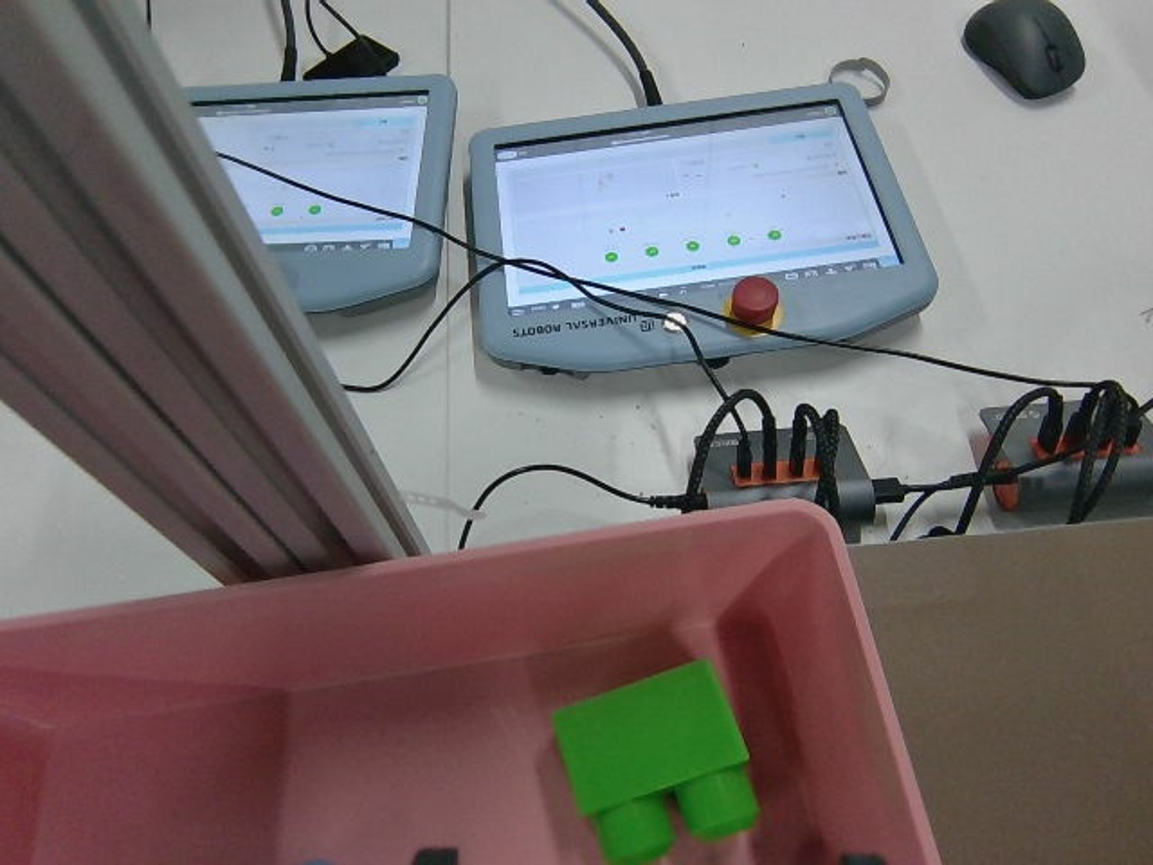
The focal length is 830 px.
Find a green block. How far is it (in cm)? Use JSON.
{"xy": [658, 766], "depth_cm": 29.5}
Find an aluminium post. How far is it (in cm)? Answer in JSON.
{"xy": [182, 345], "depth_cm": 17.5}
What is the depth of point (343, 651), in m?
0.323
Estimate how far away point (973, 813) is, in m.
0.319
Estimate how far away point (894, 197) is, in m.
0.579
